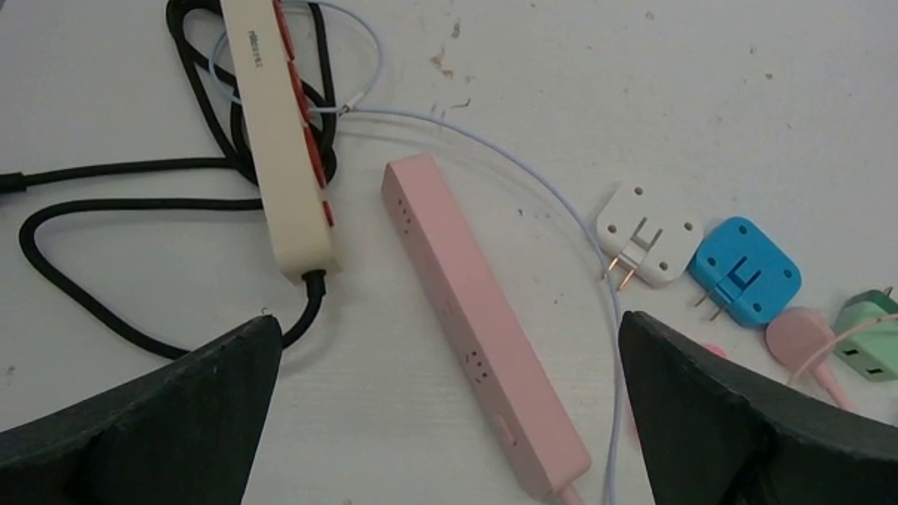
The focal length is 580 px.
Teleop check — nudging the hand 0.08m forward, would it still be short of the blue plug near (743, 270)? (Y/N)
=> Y
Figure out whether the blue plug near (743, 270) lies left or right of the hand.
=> right
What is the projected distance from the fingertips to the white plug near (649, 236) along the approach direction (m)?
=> 0.162m
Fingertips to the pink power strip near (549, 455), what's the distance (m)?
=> 0.168m
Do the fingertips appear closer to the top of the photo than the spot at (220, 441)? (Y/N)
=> Y
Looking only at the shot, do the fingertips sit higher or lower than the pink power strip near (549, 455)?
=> higher
